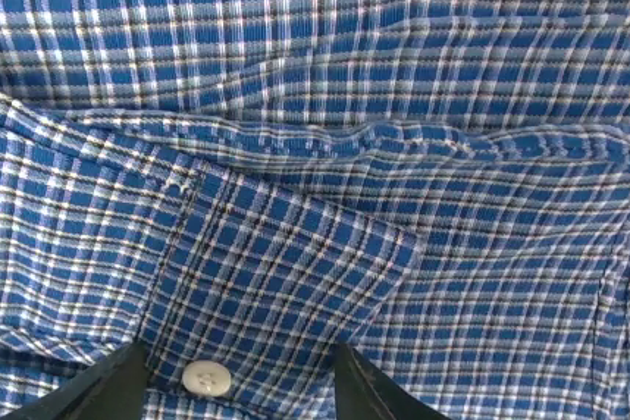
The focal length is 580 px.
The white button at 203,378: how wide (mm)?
12 mm

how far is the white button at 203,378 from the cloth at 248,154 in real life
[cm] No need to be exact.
6 cm

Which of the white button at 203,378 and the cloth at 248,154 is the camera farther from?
the white button

